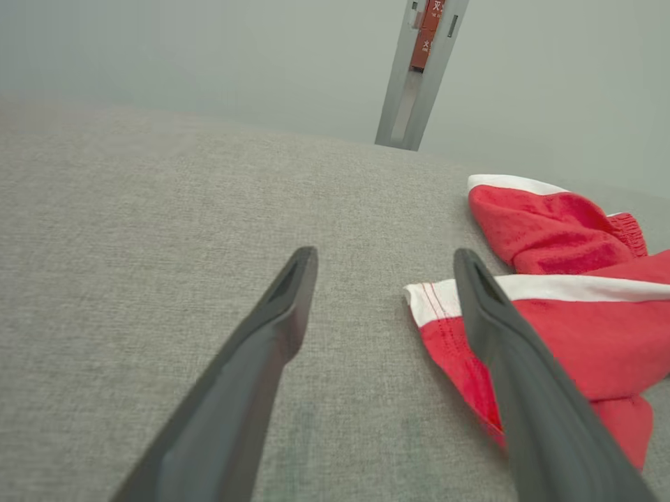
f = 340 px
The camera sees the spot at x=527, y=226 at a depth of 0.23 m.
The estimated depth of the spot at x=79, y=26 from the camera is 0.54 m.
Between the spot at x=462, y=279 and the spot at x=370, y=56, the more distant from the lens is the spot at x=370, y=56.
